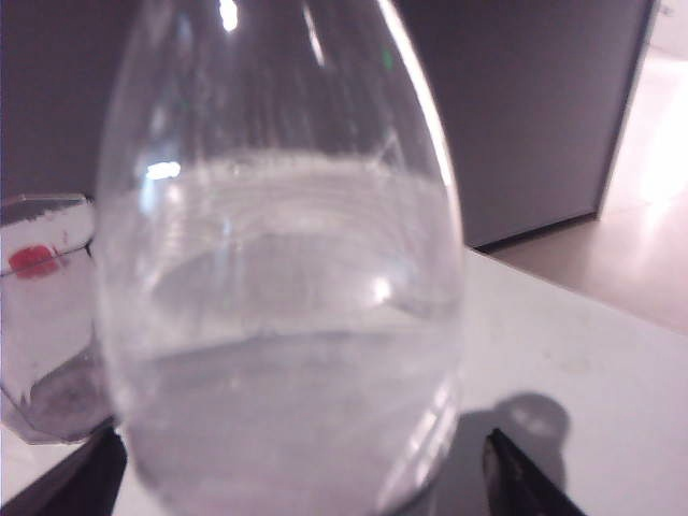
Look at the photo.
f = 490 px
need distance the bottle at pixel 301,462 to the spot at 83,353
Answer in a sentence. It's about 11.4 cm.
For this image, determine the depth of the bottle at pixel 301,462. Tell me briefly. About 23.3 cm from the camera.
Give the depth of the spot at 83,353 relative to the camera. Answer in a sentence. I'd say 22.9 cm.
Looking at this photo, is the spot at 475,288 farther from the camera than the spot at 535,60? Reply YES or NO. NO
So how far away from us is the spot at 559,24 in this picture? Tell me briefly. Around 157.3 cm.
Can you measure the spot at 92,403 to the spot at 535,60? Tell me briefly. Roughly 168.5 cm.
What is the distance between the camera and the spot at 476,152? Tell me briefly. 163.9 cm.
